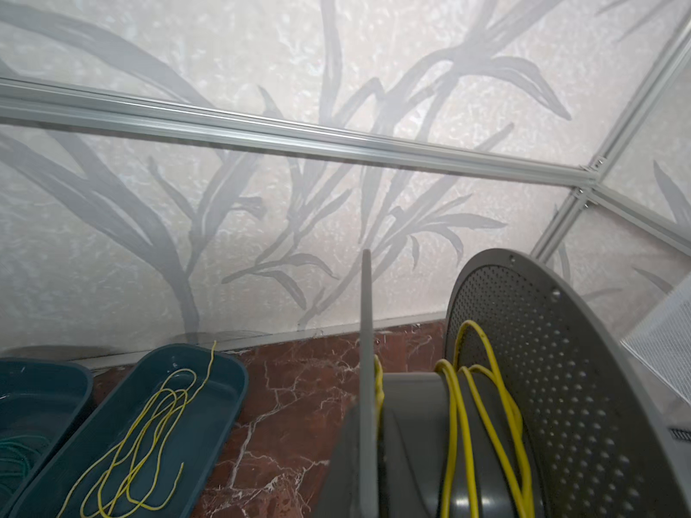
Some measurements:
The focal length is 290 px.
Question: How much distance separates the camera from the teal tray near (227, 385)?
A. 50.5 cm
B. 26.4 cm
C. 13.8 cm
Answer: A

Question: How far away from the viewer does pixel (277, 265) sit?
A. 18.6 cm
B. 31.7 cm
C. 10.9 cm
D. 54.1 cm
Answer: D

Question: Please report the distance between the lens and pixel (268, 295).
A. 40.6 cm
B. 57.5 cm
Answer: B

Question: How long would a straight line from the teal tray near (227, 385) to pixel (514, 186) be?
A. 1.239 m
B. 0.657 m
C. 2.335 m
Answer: B

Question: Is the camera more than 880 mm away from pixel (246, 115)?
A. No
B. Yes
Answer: A

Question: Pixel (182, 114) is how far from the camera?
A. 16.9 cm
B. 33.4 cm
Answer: B

